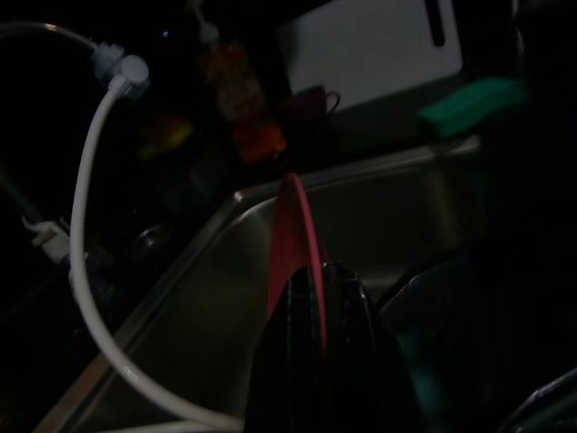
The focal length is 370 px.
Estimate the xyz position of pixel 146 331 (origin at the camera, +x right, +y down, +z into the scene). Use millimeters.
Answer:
(-162, 126, 408)

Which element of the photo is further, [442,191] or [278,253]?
[442,191]

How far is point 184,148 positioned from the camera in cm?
56.2

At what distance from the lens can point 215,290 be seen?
0.51 metres

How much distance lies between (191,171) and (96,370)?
0.988 ft

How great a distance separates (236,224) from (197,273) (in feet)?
0.33

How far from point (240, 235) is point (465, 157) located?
0.32 metres

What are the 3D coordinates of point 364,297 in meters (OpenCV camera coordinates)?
(0.015, 0.017, 0.080)

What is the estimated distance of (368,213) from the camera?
53.1cm

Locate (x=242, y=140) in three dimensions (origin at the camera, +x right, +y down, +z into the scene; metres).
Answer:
(-0.087, -0.132, 0.633)

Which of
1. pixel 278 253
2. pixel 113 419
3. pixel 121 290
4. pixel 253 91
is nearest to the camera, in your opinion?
pixel 278 253

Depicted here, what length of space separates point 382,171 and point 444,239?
0.13 metres

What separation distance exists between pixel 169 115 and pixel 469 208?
0.46 meters

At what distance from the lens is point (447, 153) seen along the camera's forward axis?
46.5cm

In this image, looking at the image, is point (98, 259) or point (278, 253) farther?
point (98, 259)

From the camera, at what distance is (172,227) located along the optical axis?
54.6cm

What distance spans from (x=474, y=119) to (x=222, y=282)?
392 mm

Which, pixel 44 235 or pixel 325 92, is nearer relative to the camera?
pixel 44 235

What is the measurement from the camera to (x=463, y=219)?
483 mm

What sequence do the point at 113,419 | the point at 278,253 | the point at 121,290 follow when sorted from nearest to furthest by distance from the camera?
1. the point at 278,253
2. the point at 113,419
3. the point at 121,290

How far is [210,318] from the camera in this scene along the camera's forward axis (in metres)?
0.49

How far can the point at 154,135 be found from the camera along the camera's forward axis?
0.55 meters

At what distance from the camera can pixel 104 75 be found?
15.47 inches
